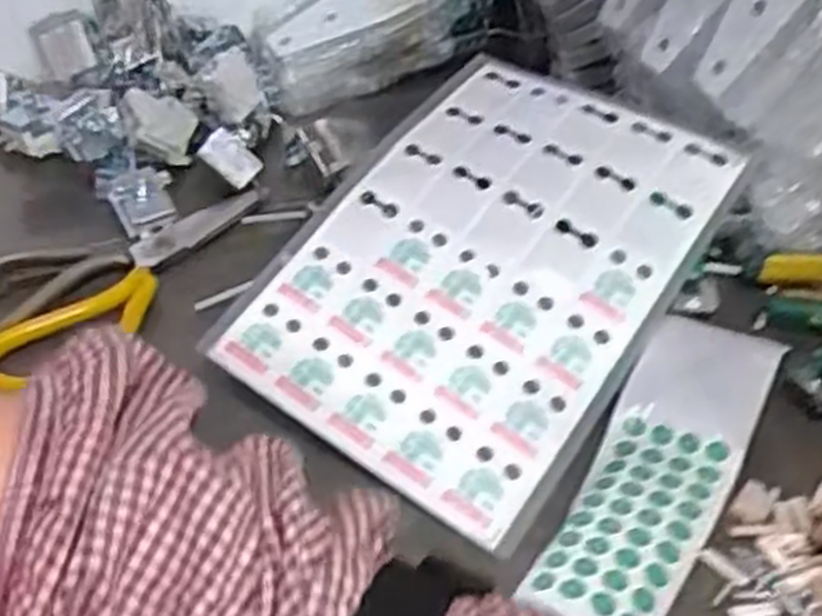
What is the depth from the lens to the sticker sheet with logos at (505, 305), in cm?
50.2
